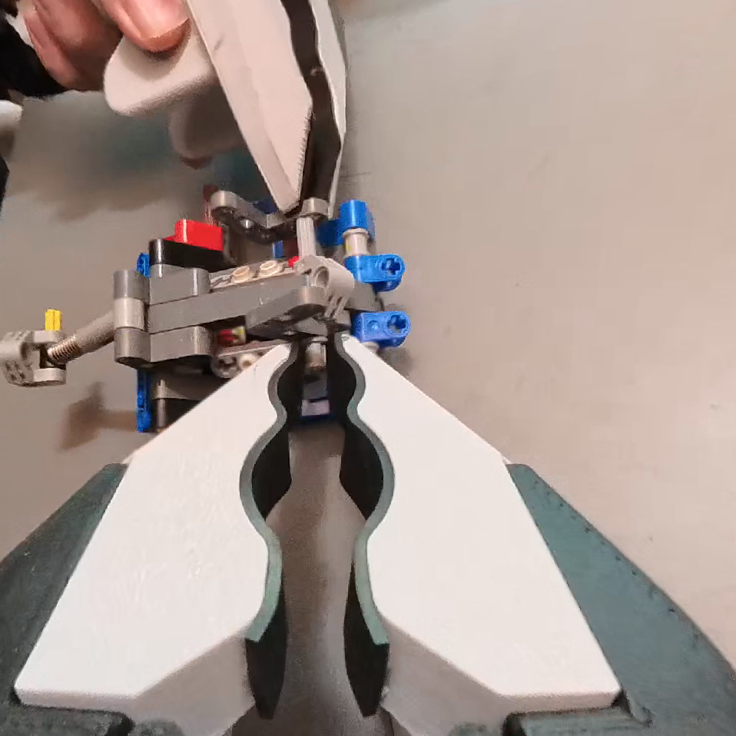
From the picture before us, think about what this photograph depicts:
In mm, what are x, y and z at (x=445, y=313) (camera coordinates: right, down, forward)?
(21, -15, 176)

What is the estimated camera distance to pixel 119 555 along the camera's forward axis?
0.246 feet

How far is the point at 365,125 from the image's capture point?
221 millimetres

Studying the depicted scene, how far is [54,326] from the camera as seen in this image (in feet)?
0.574

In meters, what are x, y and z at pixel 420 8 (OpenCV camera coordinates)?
(0.018, -0.131, 0.238)

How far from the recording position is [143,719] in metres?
0.059

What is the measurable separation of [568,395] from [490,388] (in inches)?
0.74

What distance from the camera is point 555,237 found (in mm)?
174

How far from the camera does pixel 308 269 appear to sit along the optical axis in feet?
0.484

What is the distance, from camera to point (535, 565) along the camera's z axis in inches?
3.10

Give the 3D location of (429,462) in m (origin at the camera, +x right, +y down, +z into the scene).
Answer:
(0.009, 0.015, 0.096)

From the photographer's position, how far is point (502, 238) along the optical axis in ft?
0.591

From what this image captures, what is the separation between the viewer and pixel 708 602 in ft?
0.411
